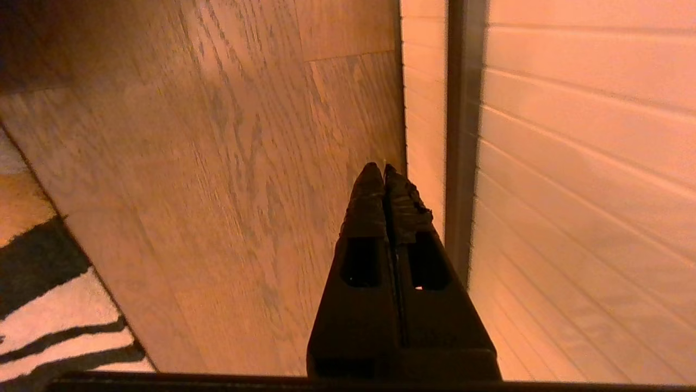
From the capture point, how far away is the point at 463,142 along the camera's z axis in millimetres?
241

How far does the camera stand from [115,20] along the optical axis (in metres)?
0.398

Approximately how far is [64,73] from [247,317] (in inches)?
17.83

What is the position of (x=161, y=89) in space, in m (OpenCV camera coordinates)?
(-0.236, -0.135, 0.440)

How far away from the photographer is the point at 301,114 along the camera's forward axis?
48.8 centimetres

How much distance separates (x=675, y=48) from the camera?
119mm

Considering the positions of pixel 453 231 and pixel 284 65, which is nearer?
pixel 453 231

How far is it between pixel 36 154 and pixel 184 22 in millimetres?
259

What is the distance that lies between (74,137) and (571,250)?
1.803 feet

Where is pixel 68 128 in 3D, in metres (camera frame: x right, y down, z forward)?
(-0.355, -0.086, 0.441)

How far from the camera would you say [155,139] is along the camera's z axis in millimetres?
466

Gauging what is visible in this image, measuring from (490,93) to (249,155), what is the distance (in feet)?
1.199

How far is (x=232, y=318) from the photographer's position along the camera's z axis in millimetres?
627

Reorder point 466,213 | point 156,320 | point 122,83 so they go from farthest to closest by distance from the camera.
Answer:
1. point 156,320
2. point 122,83
3. point 466,213

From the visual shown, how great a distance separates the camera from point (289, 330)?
2.194ft

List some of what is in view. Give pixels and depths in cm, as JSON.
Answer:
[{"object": "striped rug", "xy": [49, 305], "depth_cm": 52.8}]

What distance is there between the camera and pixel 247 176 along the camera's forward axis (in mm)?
514

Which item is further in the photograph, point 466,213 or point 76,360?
point 76,360
